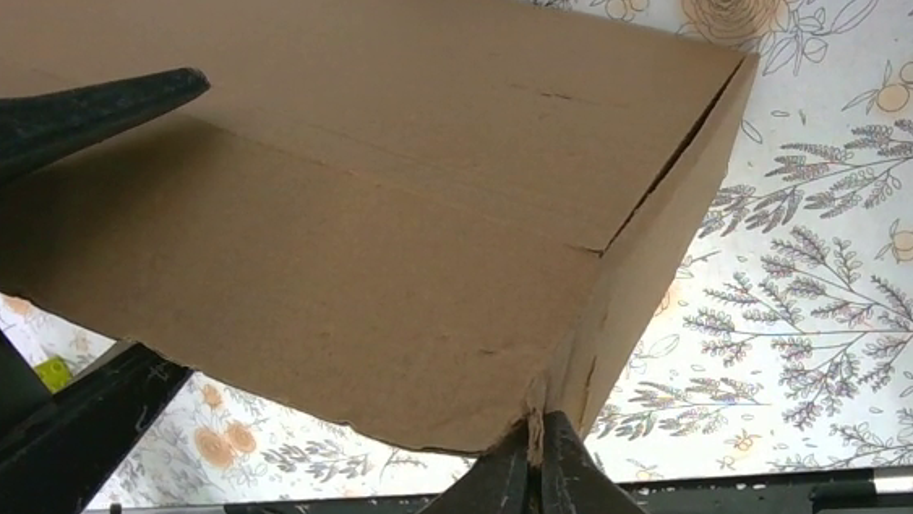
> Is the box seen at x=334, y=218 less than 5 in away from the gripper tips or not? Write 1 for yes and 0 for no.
1
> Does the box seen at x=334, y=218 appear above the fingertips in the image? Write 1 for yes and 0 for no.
1
